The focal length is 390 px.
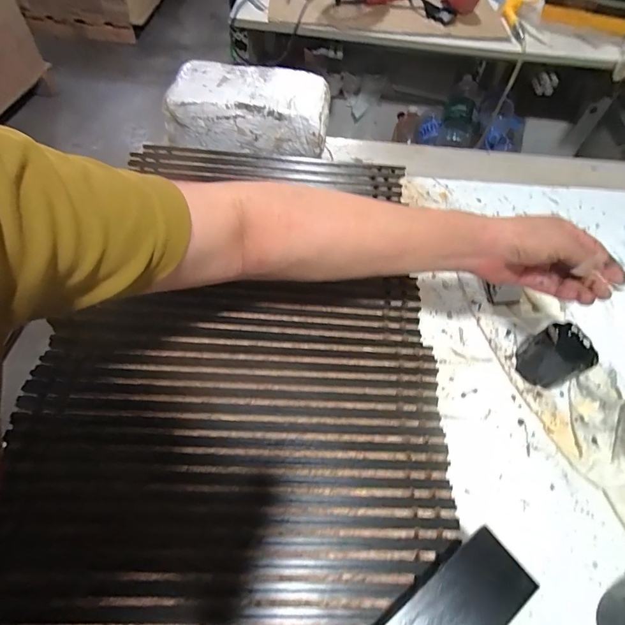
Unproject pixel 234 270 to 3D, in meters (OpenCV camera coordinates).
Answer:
(-0.062, -0.033, 0.309)

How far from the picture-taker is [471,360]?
46.6 cm

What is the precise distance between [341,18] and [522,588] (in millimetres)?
1272

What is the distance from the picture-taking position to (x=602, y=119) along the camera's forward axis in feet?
4.68

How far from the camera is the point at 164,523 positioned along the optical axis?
1.010ft

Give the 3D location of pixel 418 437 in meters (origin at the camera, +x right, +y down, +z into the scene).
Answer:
(0.098, 0.117, 0.360)

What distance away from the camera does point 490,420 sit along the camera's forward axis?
0.42 meters

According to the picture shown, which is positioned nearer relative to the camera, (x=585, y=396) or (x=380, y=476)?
(x=380, y=476)

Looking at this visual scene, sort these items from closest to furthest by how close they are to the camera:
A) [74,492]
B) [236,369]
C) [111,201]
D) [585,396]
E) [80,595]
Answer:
[111,201] → [80,595] → [74,492] → [236,369] → [585,396]

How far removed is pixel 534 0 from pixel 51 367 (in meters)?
1.45

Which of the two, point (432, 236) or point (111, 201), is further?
point (432, 236)

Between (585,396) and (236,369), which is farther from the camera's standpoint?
(585,396)

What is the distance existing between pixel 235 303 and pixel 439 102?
147.7 centimetres

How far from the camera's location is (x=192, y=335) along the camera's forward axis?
399 mm

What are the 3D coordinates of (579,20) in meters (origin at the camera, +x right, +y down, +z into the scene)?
(0.783, -0.858, 1.133)

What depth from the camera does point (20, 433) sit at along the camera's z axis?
1.099ft

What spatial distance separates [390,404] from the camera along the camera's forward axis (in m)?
0.38

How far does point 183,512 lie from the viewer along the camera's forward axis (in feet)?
1.03

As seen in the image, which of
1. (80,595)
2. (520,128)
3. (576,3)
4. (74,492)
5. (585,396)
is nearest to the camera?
(80,595)

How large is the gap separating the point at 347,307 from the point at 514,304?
235 millimetres

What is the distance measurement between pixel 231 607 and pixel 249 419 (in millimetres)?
139

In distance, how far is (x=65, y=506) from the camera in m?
0.31

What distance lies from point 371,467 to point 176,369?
0.20m
